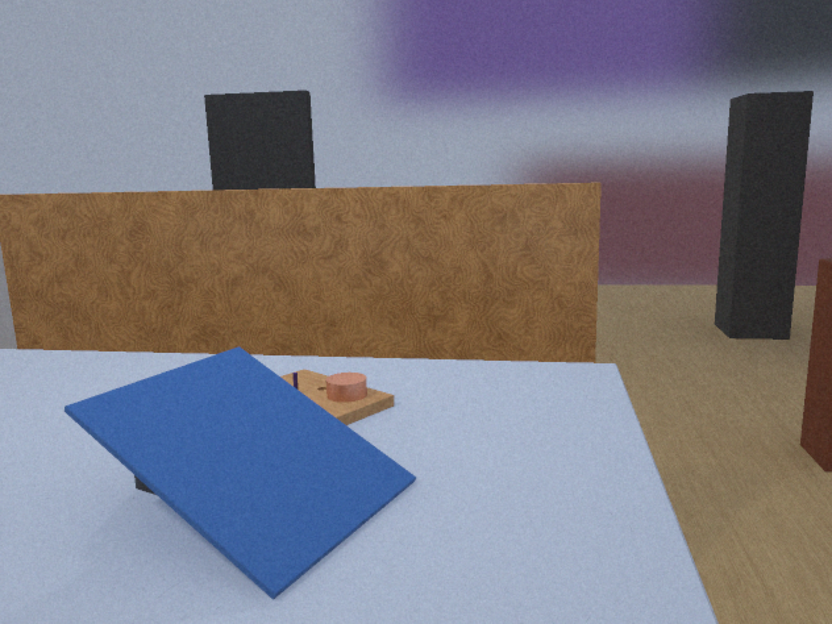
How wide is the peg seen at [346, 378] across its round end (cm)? 3.8
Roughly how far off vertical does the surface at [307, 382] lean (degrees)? 90
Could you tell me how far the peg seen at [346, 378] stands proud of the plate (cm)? 1.7
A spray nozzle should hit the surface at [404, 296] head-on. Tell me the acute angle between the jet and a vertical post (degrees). 90
